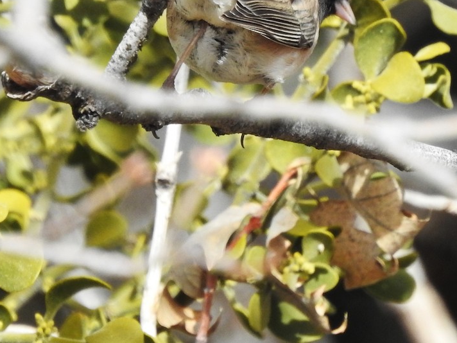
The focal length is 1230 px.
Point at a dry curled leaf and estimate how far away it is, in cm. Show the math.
Position in the image: (367, 223)
Edges: (362, 158), (370, 283)
Size in the image = sqrt((370 - 362)**2 + (283 - 158)**2) = 125 px
True size ~ 4.5 cm
Depth = focal length * true size / size in the image = 1230 * 4.5 / 125 = 44.3 cm
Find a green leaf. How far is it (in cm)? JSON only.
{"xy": [9, 269], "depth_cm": 41.5}
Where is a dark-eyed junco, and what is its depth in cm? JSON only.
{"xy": [256, 2], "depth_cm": 52.6}
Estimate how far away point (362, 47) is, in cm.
44.7
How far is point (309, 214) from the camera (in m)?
0.450
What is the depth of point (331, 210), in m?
0.447
